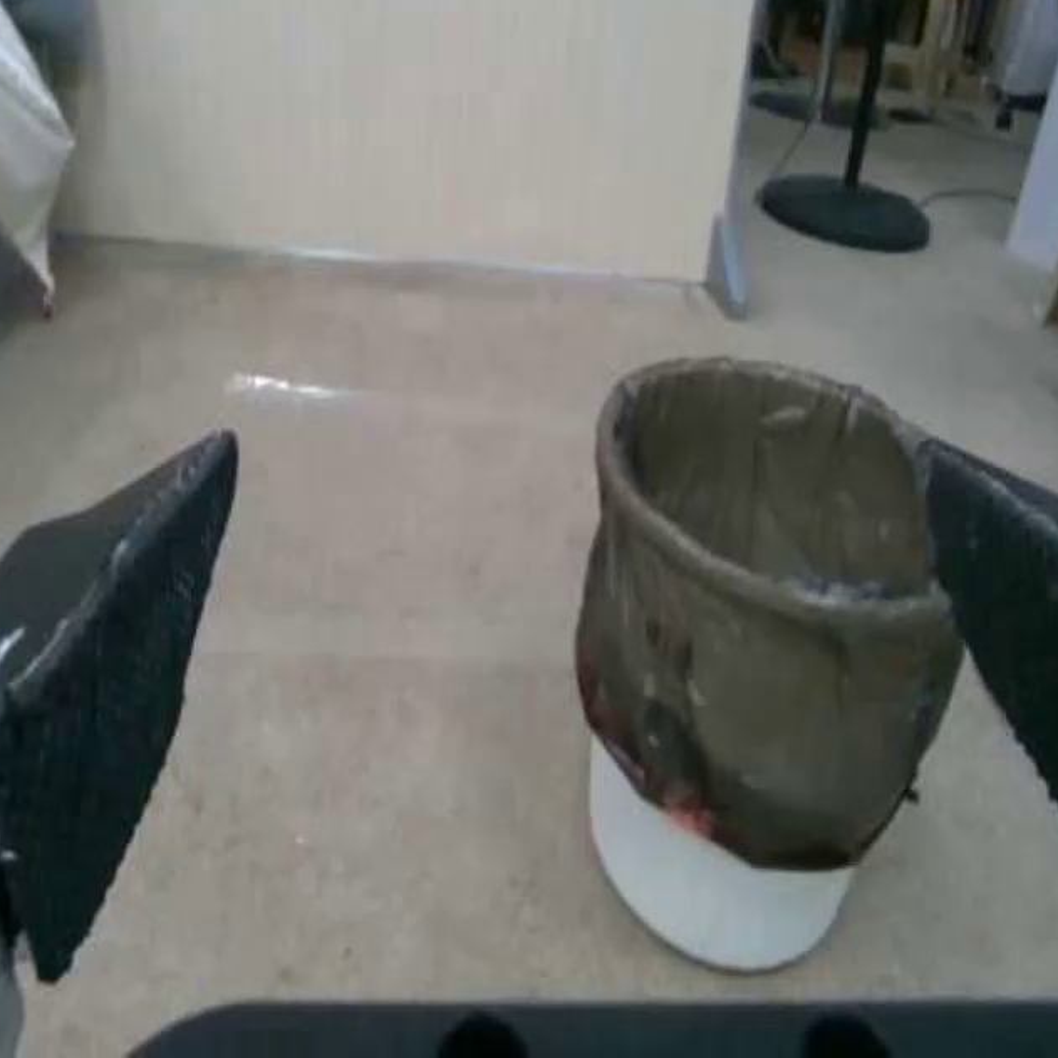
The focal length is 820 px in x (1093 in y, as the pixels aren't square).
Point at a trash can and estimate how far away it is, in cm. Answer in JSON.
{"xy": [762, 658], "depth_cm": 44.4}
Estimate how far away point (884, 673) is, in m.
0.432
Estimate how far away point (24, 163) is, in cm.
107.0
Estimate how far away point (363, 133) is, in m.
1.388
